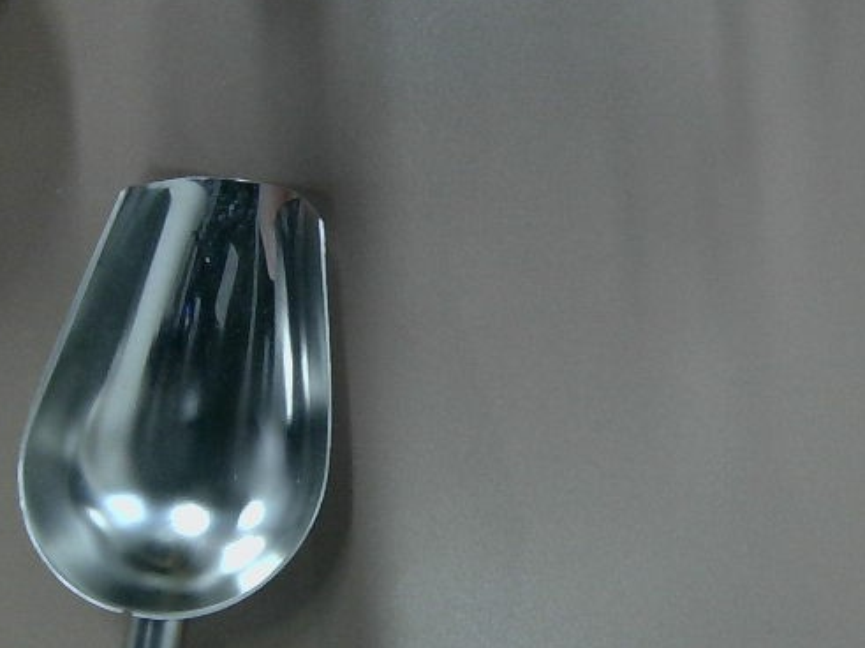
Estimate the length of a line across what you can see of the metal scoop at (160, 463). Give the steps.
Physical size ≈ 9.5 cm
Endpoints: (31, 420), (313, 514)
Size in the image = sqrt((313 - 31)^2 + (514 - 420)^2) = 297 px
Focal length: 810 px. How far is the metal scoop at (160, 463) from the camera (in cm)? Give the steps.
Depth = focal length * physical size / size in the image = 810 * 9.5 / 297 = 25.9 cm
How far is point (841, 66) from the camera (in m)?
0.30
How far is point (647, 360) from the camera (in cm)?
29.9
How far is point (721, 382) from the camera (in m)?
0.30
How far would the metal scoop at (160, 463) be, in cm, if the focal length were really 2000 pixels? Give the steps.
Depth = focal length * physical size / size in the image = 2000 * 9.5 / 297 = 64.0 cm
